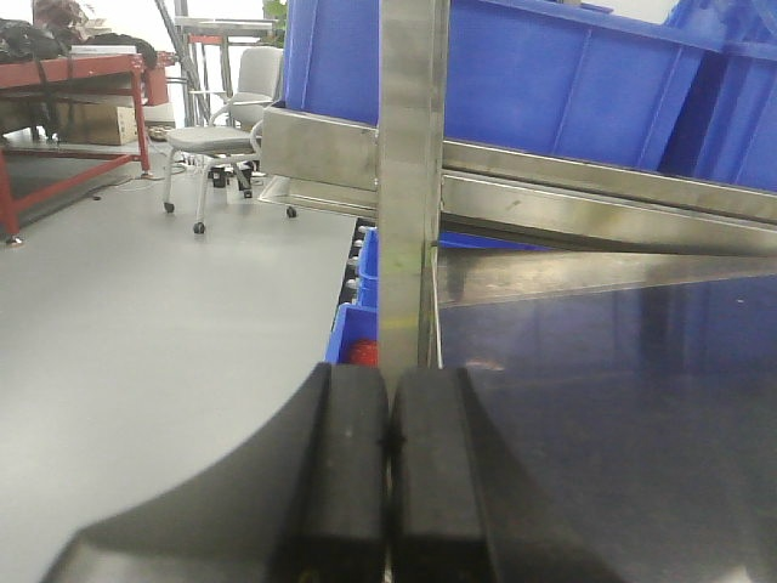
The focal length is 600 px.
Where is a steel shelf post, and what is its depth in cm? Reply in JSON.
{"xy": [413, 146], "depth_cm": 58.5}
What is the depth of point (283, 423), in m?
0.093
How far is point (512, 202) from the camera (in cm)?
61.5
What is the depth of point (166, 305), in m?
2.078
